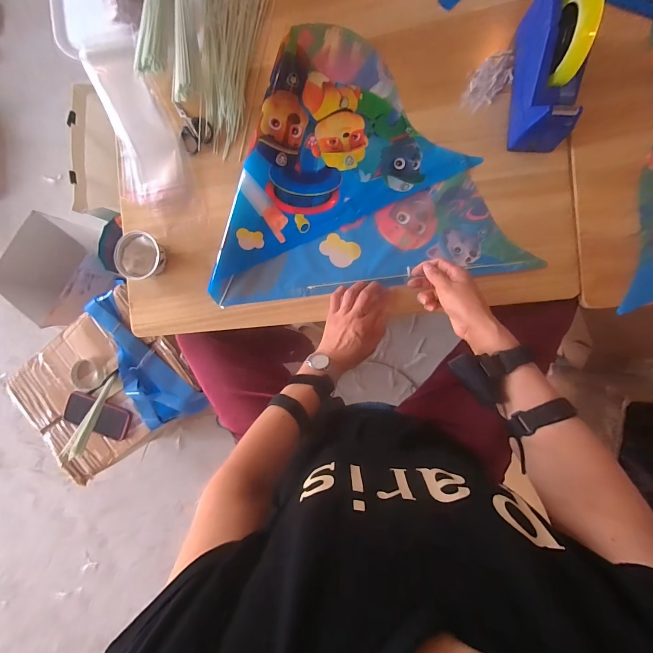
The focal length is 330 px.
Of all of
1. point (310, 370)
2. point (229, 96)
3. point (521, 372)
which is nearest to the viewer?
point (521, 372)

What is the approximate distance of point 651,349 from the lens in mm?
856

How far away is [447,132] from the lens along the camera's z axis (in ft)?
1.867

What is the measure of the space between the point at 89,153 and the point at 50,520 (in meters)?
1.366

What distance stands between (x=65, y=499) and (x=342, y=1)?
174.8 centimetres

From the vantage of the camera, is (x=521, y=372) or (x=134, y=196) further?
(x=134, y=196)

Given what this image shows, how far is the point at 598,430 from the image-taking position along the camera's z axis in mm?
646

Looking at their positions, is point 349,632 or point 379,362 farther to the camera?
point 379,362

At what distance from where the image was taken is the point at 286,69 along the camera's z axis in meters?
0.560

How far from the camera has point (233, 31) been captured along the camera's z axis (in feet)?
1.881

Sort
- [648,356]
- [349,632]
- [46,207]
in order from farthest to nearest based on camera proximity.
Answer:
[46,207] > [648,356] > [349,632]

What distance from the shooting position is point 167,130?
0.591m

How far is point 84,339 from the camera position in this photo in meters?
0.873

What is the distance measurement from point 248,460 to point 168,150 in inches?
22.03

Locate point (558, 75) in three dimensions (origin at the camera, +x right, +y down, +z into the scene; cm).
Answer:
(32.7, -35.4, 46.0)

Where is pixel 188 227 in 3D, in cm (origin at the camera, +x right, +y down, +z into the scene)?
(-25.4, -18.4, 60.8)

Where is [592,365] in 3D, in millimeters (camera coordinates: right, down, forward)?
(816, 118, 1018)

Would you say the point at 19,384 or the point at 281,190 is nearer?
the point at 281,190

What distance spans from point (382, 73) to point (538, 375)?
0.541 meters

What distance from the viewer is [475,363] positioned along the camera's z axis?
0.420 metres

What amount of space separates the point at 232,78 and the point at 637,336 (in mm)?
1134

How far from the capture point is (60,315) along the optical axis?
3.158 ft

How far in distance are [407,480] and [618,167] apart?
0.603 m
